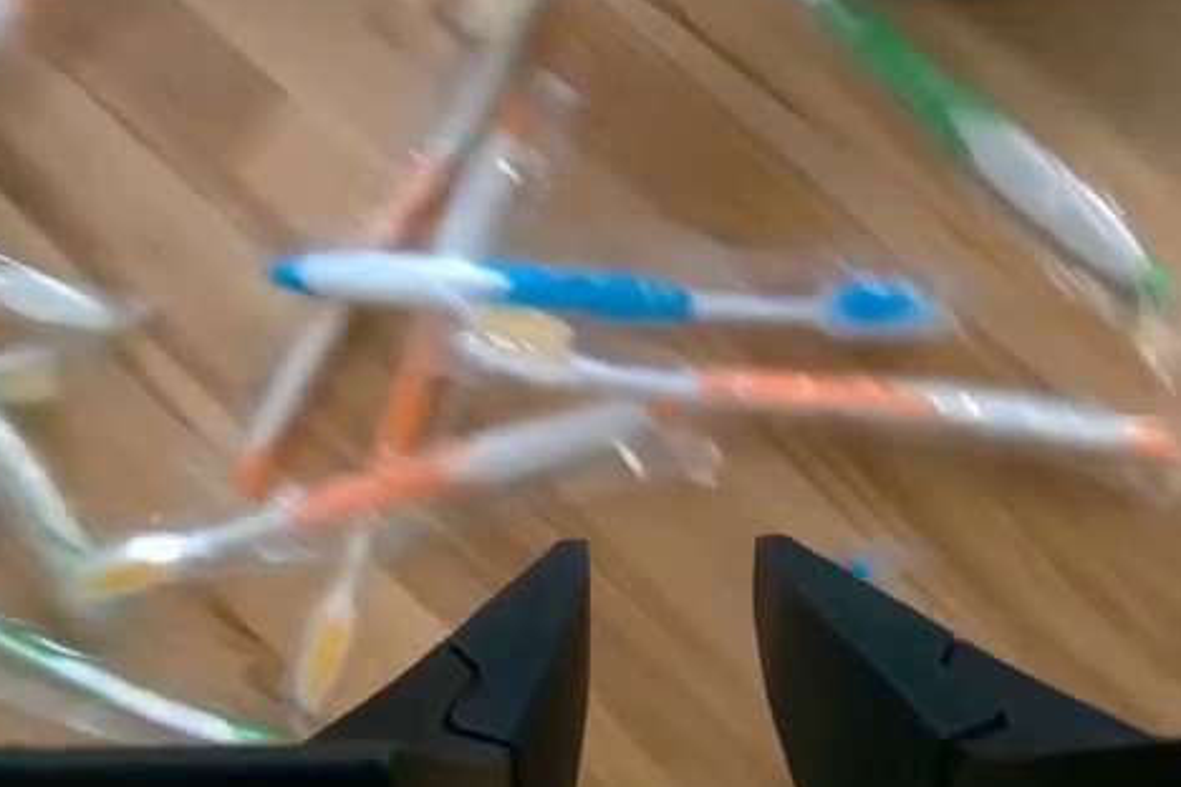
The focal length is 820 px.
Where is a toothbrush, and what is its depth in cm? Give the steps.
Pixel: (879, 308)
Edge pixels: (270, 279), (943, 310)
Size in the image = sqrt((943 - 270)^2 + (310 - 279)^2) = 674 px
Real size: about 19.3 cm
Depth = focal length * real size / size in the image = 820 * 19.3 / 674 = 23.5 cm
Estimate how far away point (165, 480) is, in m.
0.259
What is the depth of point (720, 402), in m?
0.229
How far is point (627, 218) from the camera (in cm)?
23.4
